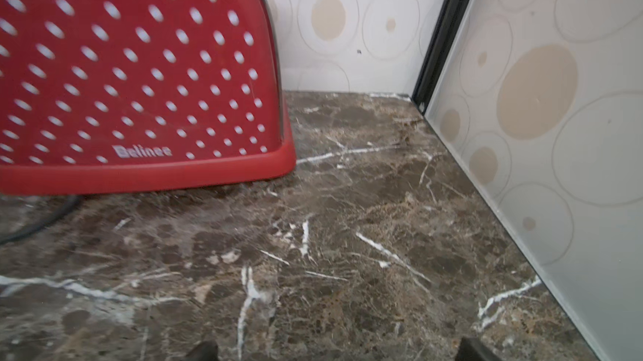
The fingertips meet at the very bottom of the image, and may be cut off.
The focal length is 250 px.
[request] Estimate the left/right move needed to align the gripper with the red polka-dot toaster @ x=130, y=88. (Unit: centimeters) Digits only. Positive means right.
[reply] -15.9
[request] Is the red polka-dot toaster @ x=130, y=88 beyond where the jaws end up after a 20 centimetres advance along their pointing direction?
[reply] No.
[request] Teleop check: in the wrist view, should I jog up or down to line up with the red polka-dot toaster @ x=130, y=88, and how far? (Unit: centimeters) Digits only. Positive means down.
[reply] -8.3
